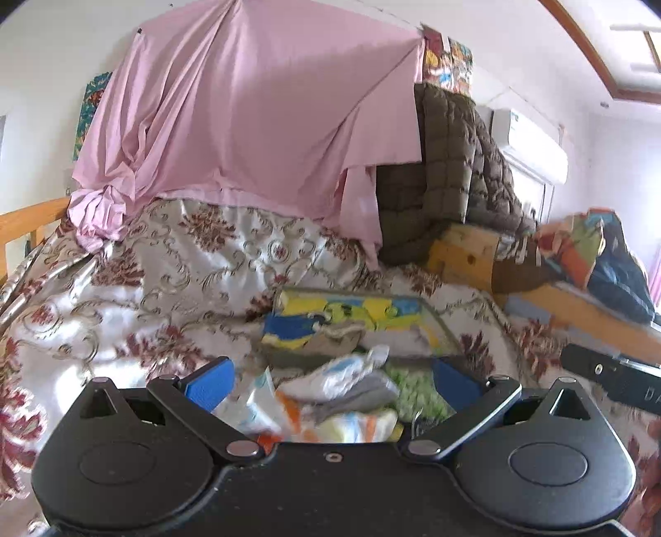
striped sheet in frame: No
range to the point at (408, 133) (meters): 0.886
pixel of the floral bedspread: (124, 289)
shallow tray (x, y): (437, 326)
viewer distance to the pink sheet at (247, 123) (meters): 0.988
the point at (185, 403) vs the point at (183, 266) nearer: point at (185, 403)
